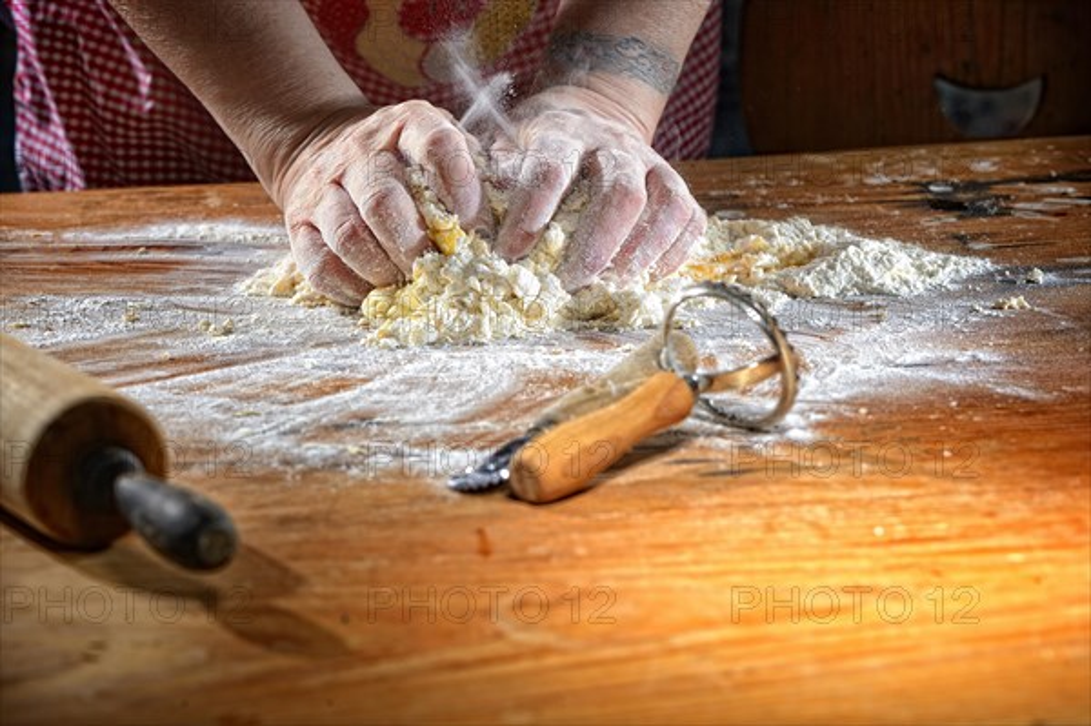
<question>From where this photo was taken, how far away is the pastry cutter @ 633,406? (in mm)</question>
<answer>The camera is 956 mm from the pastry cutter @ 633,406.</answer>
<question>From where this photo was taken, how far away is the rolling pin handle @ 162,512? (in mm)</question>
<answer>The camera is 824 mm from the rolling pin handle @ 162,512.</answer>
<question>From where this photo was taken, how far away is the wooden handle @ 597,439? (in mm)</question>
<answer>The camera is 935 mm from the wooden handle @ 597,439.</answer>
